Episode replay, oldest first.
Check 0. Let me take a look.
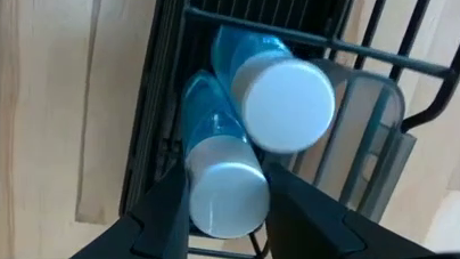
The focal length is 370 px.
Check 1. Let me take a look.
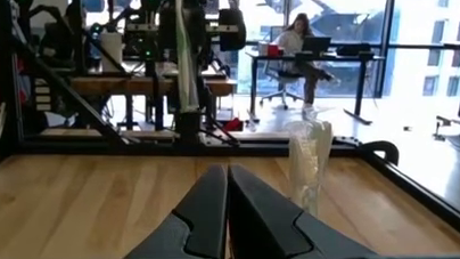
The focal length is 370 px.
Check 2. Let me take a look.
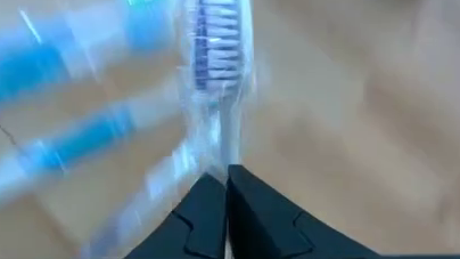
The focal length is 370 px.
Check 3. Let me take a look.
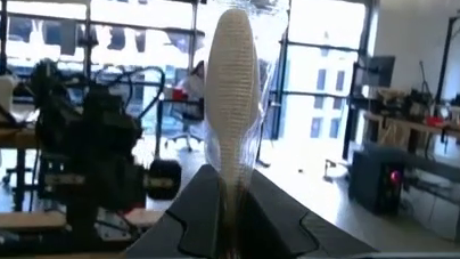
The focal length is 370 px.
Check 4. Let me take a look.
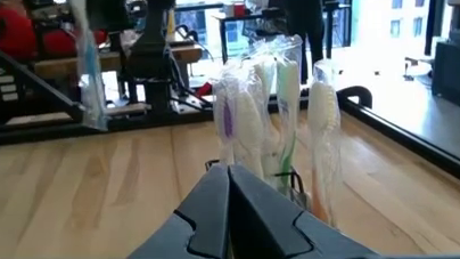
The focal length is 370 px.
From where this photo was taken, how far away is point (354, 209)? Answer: 437 mm
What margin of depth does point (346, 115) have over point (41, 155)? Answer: 103 mm
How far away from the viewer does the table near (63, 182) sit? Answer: 531 mm
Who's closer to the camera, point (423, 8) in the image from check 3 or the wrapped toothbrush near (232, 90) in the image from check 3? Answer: the wrapped toothbrush near (232, 90) in the image from check 3
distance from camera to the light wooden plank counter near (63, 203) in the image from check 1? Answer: 532 mm
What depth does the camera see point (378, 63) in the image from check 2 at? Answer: 232 mm
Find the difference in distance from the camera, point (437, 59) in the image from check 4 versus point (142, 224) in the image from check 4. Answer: 2900 mm
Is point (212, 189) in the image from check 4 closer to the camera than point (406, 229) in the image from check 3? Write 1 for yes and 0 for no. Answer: 1
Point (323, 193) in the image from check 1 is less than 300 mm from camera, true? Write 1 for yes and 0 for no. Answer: 0
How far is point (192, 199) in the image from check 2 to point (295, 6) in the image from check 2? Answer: 184 mm
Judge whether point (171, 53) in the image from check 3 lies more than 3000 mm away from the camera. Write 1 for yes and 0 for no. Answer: 1
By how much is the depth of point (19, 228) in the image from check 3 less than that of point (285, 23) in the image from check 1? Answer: 3927 mm
